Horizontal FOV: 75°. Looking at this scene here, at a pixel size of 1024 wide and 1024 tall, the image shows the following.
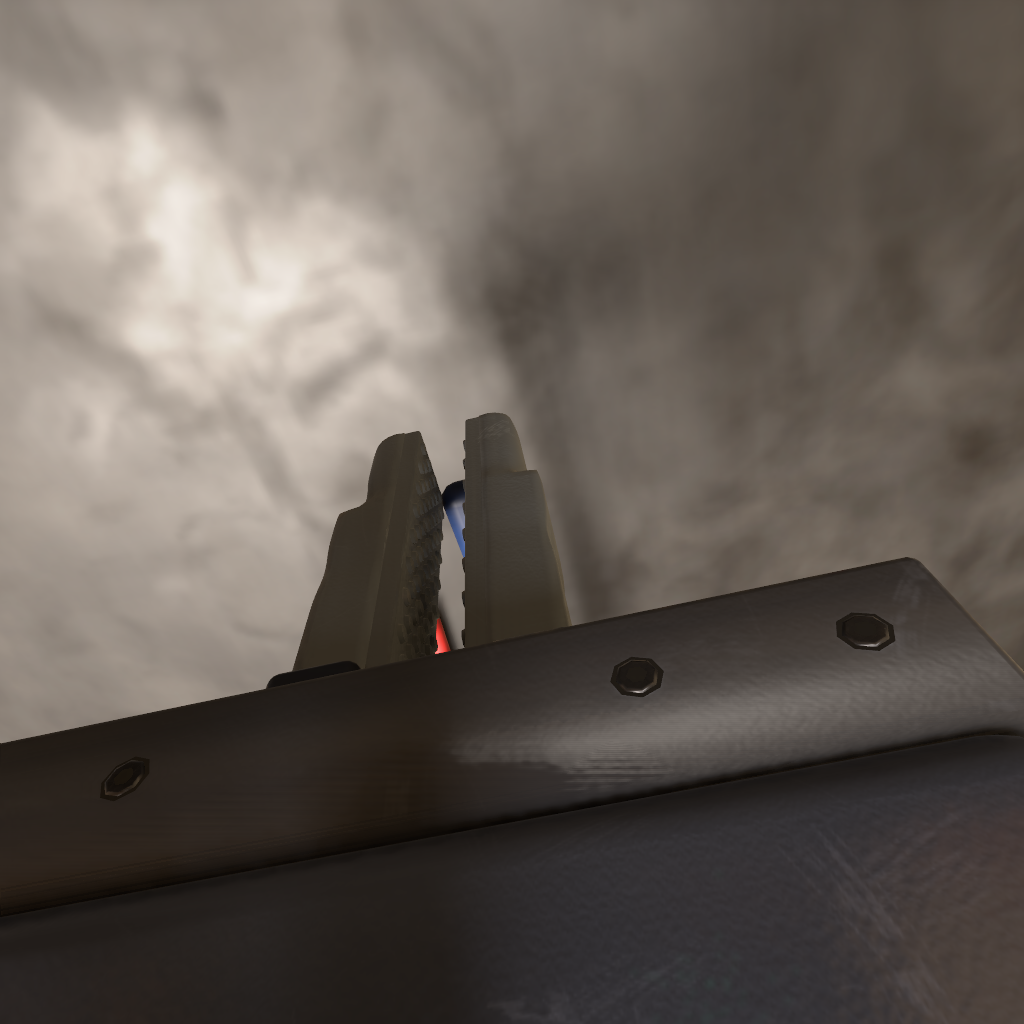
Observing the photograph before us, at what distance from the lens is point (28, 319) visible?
0.595 feet

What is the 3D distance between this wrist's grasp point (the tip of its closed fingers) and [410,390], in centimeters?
5.3

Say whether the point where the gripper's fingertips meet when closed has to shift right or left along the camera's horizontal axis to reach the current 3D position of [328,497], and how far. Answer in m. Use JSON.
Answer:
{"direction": "left", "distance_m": 0.046}

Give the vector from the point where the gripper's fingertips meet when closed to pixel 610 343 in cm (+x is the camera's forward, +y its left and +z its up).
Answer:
(3.9, -4.2, 3.7)

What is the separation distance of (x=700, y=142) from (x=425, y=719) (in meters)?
0.163

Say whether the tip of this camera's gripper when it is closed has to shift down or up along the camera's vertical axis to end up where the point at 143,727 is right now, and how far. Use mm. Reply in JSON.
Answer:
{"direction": "down", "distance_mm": 34}

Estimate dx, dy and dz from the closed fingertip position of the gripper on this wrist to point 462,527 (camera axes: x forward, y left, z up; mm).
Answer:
(1, -2, -15)

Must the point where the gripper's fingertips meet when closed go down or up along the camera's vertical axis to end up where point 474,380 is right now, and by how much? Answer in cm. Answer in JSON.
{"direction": "up", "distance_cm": 2.7}

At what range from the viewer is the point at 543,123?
163mm

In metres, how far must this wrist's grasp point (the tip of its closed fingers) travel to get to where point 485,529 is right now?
0.048

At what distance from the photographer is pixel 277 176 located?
0.166 m

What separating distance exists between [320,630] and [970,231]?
200mm

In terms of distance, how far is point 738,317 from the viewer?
19.2 centimetres

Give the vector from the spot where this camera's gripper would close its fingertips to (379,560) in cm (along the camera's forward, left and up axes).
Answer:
(-4.6, 0.8, -2.0)

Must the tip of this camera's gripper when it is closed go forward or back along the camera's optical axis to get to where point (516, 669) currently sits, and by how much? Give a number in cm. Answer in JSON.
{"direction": "back", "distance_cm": 9.0}

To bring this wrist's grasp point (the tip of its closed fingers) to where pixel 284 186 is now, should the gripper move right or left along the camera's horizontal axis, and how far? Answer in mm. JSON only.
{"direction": "left", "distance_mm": 44}

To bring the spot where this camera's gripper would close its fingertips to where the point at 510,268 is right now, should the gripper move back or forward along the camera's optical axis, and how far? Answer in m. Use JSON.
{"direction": "forward", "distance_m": 0.026}

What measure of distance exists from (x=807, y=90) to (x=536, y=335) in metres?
0.088

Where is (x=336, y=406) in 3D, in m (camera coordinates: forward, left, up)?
(0.200, 0.053, 0.032)

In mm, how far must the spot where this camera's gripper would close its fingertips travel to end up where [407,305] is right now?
57
